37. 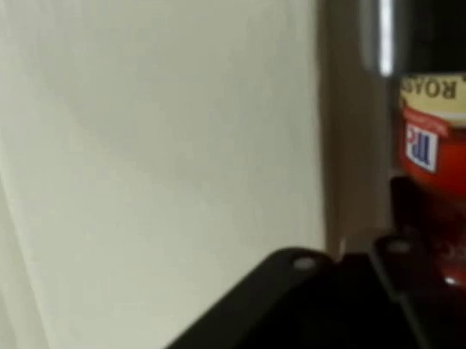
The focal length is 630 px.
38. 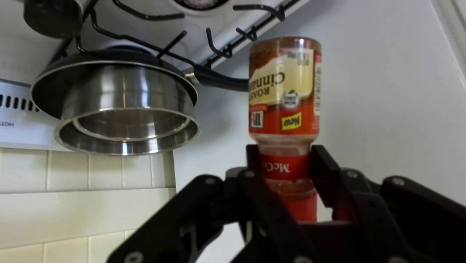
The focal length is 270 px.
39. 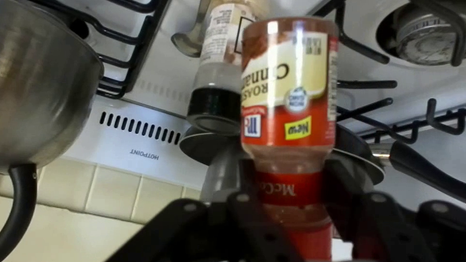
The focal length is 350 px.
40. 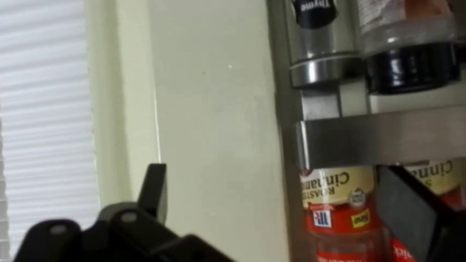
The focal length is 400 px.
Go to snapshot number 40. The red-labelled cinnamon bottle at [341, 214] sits 0.23 m from the camera.
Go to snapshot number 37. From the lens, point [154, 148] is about 0.17 m away.
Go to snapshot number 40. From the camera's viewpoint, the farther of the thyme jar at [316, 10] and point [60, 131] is point [60, 131].
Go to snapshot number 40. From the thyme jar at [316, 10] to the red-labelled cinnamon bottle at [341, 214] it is 0.12 m.
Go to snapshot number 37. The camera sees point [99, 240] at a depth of 0.19 m.
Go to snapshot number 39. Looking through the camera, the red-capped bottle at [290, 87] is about 0.15 m away.
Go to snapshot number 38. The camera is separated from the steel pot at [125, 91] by 0.35 m.
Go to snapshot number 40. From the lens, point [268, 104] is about 0.26 m away.
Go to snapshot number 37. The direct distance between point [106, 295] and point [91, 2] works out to 0.09 m.
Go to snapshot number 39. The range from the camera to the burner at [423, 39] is 0.29 m.
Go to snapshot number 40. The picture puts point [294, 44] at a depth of 0.24 m.
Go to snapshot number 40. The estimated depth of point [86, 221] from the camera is 0.39 m.
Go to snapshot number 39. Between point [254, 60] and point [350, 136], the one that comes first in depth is point [254, 60].
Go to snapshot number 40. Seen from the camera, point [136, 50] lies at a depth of 0.40 m.
